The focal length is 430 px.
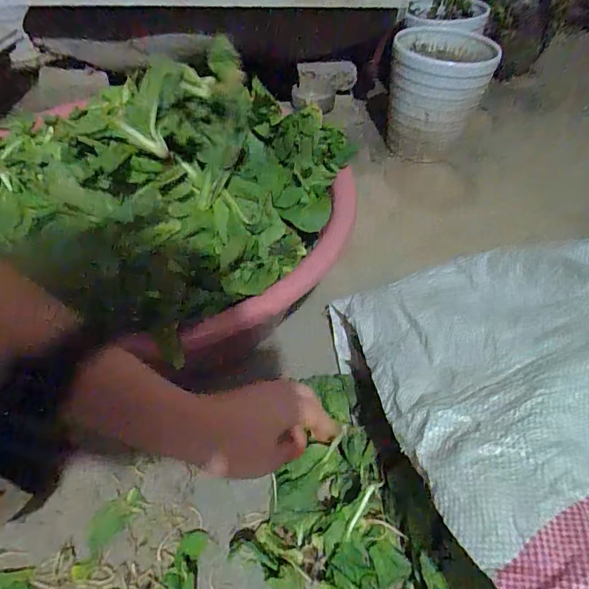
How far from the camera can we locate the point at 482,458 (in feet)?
0.878

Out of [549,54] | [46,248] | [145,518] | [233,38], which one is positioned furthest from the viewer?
[549,54]

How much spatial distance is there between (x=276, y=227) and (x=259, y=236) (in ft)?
0.072

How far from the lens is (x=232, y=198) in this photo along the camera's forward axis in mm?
412

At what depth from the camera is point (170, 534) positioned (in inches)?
15.75

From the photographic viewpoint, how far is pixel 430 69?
696 mm

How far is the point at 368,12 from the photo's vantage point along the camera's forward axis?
2.302 feet

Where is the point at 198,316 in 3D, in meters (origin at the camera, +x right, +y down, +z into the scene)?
(-0.080, 0.018, 0.356)

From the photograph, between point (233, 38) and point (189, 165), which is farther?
point (233, 38)

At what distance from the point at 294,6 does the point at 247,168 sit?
417 mm

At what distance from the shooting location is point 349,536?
383 millimetres

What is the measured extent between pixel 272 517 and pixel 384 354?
186mm

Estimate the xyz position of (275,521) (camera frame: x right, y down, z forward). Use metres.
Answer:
(-0.018, 0.212, 0.402)

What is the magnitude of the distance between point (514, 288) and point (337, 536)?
0.944 feet

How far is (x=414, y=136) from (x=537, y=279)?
17.78 inches

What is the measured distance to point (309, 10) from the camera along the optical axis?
68.2cm

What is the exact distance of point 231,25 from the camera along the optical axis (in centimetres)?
72.3

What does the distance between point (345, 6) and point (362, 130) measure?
19.1 centimetres

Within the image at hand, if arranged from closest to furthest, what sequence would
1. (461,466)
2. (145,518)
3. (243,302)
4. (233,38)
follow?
(461,466) → (243,302) → (145,518) → (233,38)

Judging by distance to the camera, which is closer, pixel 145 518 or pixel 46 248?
pixel 46 248

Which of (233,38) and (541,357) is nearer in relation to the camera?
(541,357)

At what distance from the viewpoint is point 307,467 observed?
0.423m

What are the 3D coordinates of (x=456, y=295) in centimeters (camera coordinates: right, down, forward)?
(17.0, 0.1, 44.9)
